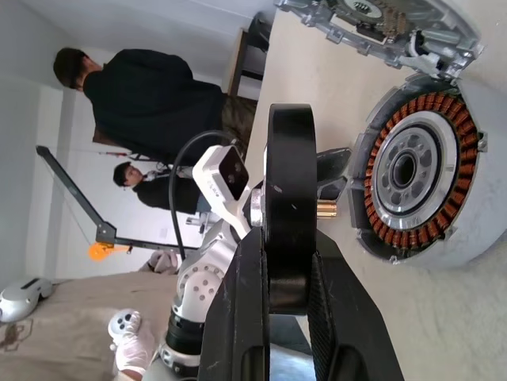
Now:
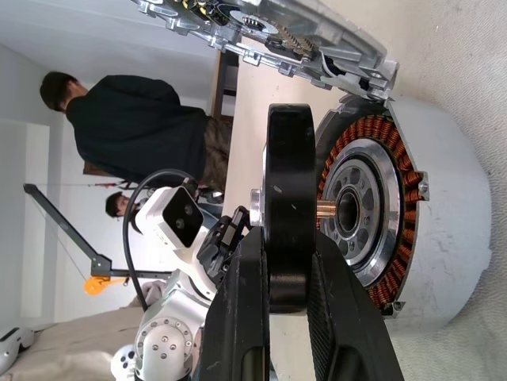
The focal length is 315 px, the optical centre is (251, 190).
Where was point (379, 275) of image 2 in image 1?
[430, 215]
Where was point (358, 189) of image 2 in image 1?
[416, 151]
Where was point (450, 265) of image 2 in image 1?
[494, 204]
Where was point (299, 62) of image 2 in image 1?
[380, 43]
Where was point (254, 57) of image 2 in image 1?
[338, 36]
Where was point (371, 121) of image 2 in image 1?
[433, 97]
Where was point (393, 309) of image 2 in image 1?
[445, 234]
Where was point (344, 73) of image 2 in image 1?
[427, 53]
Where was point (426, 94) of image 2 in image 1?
[480, 79]
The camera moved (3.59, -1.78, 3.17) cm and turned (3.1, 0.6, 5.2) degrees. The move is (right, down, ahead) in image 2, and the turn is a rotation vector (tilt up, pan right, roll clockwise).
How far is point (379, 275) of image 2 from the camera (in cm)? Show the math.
Same point in image 1: (430, 215)
Lens distortion: small
Without the rotation = (430, 215) rotated by (-3.1, -0.6, -5.2) degrees = (429, 216)
Disparity in y = 216 - 275 = -59 px
Pixels from centre = 216 - 190 = 26 px
Depth = (focal length · move down - pixels from centre · move ahead) / disparity = (315 · (-1.78) - 26 · 3.17) / (-59) = (-560.7 - 82.42) / (-59) = -643.12 / (-59) = 10.9 cm
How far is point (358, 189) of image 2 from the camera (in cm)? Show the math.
Same point in image 1: (416, 151)
Lens distortion: small
Without the rotation = (416, 151) rotated by (-3.1, -0.6, -5.2) degrees = (407, 154)
Disparity in x = 407 - 358 = 49 px
Pixels from centre = 407 - 251 = 156 px
Depth = (focal length · move right - pixels from centre · move ahead) / disparity = (315 · 3.59 - 156 · 3.17) / 49 = (1130.85 - 494.52) / 49 = 636.33 / 49 = 13.0 cm
